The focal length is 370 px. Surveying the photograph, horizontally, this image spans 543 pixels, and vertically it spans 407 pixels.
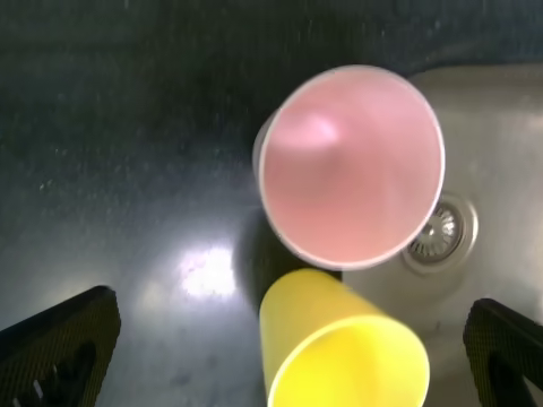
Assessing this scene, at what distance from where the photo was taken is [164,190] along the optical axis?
215 millimetres

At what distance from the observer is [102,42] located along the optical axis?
0.196 m

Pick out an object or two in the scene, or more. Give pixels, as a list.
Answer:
- pink cup (352, 164)
- yellow cup (343, 351)

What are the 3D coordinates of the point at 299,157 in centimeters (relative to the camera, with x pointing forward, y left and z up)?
(22.7, -1.7, 2.8)

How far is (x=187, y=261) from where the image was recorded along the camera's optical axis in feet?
0.736

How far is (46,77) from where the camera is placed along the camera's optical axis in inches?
7.51

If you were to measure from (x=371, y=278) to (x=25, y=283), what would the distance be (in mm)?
217

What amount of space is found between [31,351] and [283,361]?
0.103 m

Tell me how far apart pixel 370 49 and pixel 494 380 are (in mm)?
213

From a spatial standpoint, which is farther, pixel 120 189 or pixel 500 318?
pixel 120 189

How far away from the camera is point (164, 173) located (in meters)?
0.214

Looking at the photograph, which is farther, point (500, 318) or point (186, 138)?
point (186, 138)

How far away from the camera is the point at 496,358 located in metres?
0.077

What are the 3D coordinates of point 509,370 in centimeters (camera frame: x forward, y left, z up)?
(7.3, -4.8, -3.4)

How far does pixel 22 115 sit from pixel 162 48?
82mm

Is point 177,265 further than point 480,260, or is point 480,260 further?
point 480,260

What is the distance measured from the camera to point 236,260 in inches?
9.18

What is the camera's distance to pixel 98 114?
0.657 feet
